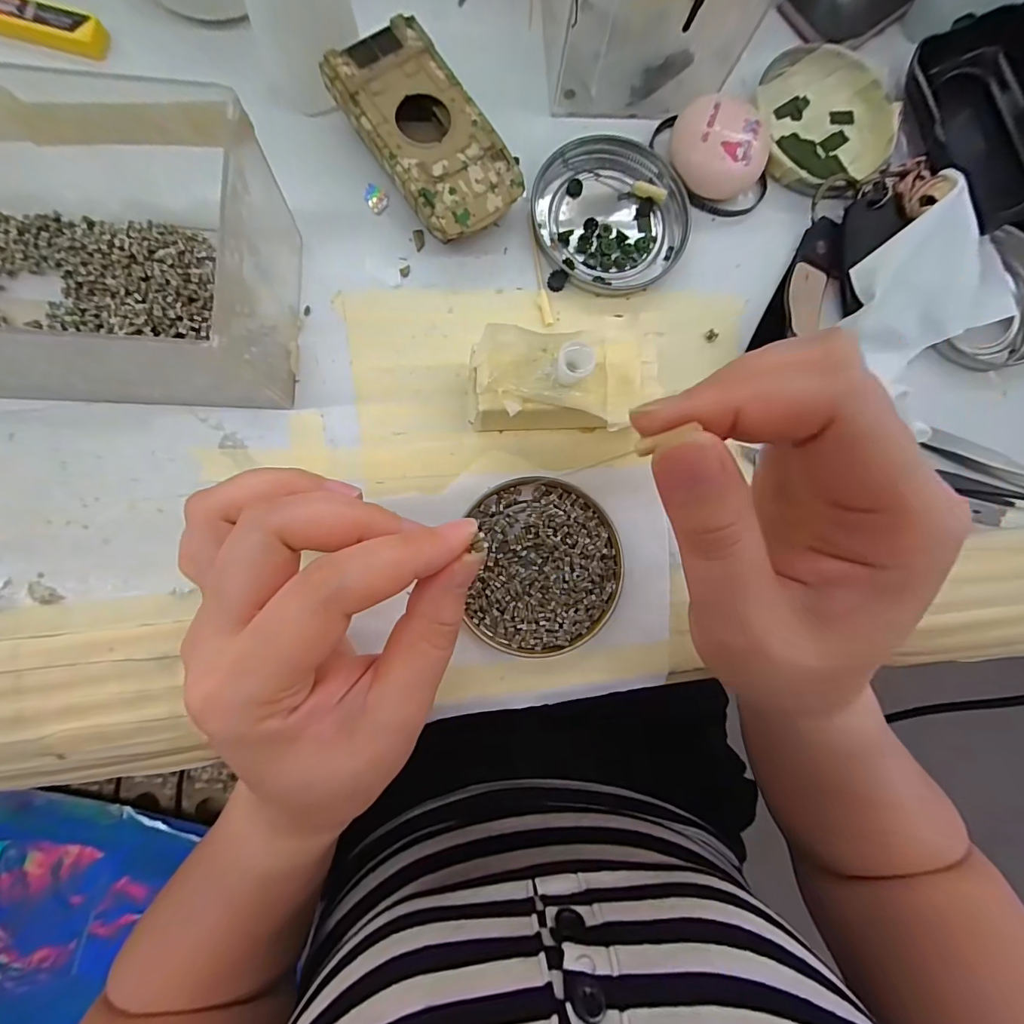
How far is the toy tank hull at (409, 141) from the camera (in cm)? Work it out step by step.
Endpoints: (361, 38), (494, 224)
Actual size: about 10.8 cm
Apparent size = sqrt((494 - 361)^2 + (224 - 38)^2) = 229 px
Focal length: about 460 px
Depth = focal length * actual size / apparent size = 460 * 10.8 / 229 = 21.7 cm
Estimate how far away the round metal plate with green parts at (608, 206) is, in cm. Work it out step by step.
Endpoints: (530, 214), (690, 214)
Actual size: about 8.1 cm
Apparent size = 690 - 530 = 160 px
Depth = focal length * actual size / apparent size = 460 * 8.1 / 160 = 23.3 cm
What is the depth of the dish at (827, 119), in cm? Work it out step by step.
Endpoints: (810, 44), (810, 195)
Actual size: about 8.2 cm
Apparent size = 195 - 44 = 151 px
Depth = focal length * actual size / apparent size = 460 * 8.2 / 151 = 25.0 cm
